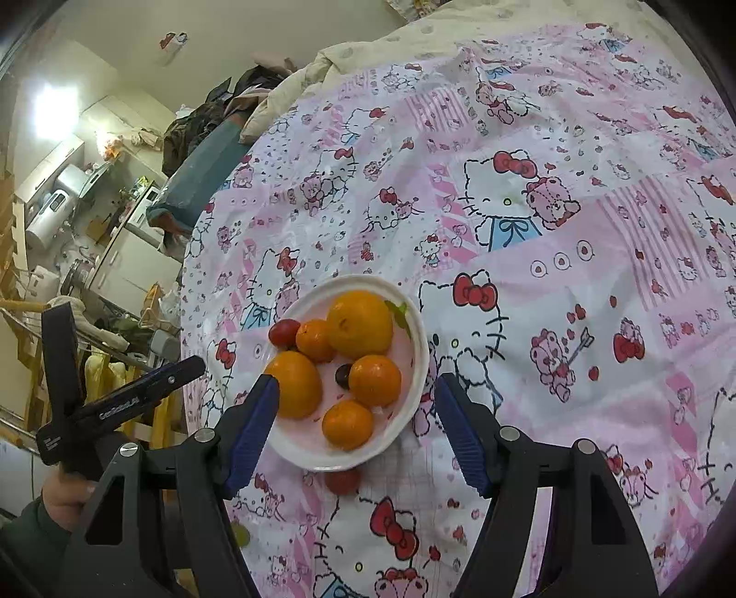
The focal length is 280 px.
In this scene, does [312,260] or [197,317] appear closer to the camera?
[312,260]

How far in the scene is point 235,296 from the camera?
0.412 m

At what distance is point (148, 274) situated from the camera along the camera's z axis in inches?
80.56

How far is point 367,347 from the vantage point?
0.773ft

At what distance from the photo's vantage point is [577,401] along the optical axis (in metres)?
0.145

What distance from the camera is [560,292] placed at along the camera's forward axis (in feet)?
0.568

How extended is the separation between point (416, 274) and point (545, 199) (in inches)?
5.87

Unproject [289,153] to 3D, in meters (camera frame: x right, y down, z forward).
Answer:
(-0.145, -0.331, 0.539)

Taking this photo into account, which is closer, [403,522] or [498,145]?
[403,522]

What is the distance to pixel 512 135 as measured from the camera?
0.255 metres

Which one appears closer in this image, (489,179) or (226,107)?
(489,179)

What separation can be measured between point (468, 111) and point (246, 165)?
0.449m

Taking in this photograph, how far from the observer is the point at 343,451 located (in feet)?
0.721

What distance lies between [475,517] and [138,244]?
2.866m

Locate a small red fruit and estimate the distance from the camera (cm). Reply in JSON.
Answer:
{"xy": [343, 481], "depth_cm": 20.3}

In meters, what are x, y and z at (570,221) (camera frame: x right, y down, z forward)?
(0.180, -0.071, 0.182)

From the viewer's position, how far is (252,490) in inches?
10.13

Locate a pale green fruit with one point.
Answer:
(239, 536)

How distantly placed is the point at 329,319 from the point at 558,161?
0.282 meters
